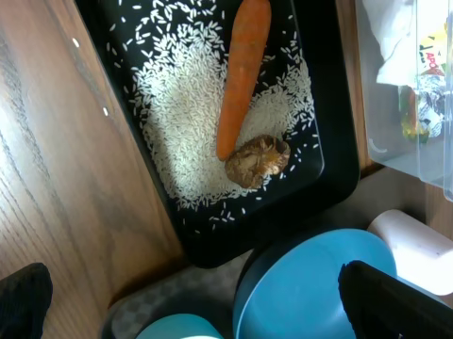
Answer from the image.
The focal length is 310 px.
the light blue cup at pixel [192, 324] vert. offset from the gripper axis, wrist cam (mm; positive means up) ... -201
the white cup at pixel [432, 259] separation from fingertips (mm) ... 335
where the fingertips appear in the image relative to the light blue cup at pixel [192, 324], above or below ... above
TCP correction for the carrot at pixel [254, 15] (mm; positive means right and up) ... [+44, +76]
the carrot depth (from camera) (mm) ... 234
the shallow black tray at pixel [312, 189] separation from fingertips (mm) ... 264
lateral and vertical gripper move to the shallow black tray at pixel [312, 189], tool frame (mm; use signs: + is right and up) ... [+124, -91]
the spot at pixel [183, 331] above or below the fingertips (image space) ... below
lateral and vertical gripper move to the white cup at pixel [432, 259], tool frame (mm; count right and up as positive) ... [+246, -150]
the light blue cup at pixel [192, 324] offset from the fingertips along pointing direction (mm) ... 136
